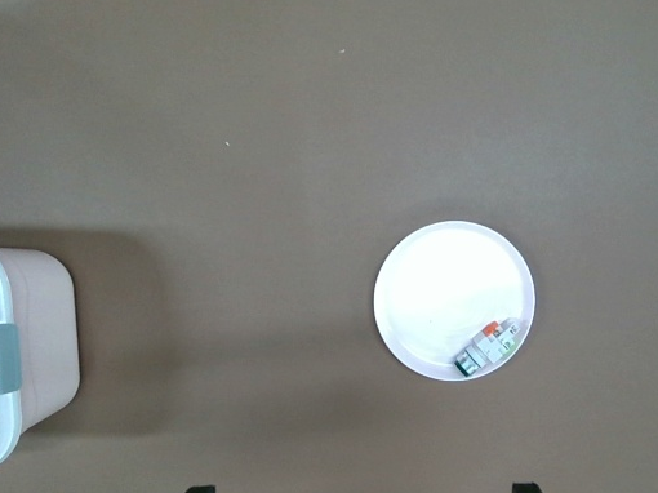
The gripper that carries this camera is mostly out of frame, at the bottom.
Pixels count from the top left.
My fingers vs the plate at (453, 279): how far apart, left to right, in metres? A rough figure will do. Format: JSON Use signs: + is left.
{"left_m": -0.08}
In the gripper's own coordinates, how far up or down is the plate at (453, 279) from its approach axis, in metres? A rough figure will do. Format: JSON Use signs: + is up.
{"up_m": 0.05}
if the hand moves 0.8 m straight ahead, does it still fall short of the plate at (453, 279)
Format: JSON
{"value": false}
